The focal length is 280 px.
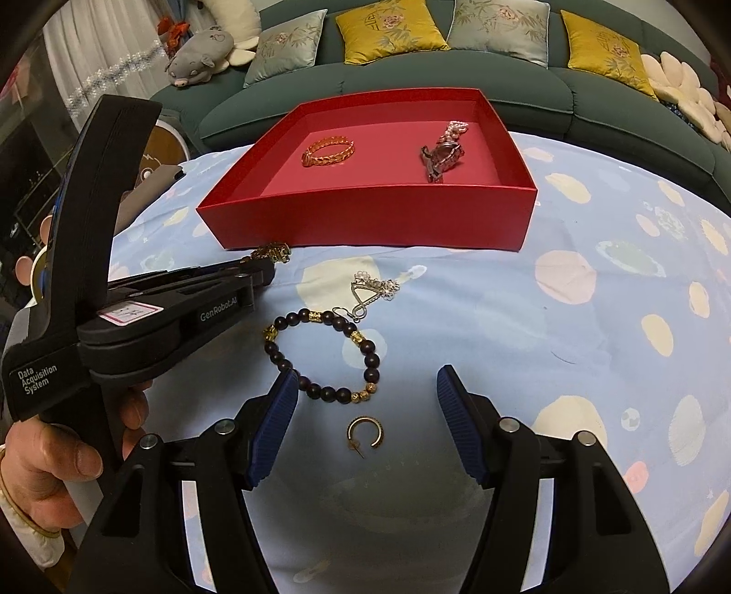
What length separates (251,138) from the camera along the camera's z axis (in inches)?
35.48

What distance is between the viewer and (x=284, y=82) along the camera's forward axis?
80.9 centimetres

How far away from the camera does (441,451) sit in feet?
0.361

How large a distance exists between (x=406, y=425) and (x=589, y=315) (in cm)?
12.5

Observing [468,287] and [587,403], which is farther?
[468,287]

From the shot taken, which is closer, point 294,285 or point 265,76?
point 294,285

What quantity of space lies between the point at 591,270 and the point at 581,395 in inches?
3.50

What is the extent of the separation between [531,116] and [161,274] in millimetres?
884

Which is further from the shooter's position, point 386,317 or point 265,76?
point 265,76

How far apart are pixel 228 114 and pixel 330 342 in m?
1.151

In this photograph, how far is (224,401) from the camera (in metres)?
0.144

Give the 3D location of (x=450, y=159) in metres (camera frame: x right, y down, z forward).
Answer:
(0.076, -0.122, 0.222)

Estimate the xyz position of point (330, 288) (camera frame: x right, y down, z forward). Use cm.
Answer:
(-2.2, -0.5, 17.5)

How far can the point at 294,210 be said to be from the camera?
0.174m

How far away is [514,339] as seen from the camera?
133 mm

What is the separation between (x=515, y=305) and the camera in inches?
5.66

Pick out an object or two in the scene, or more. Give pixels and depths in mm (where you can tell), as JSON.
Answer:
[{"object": "dark bead bracelet", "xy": [327, 354]}, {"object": "little gold earring", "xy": [364, 433], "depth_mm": 122}]

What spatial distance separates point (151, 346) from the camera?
0.068 meters
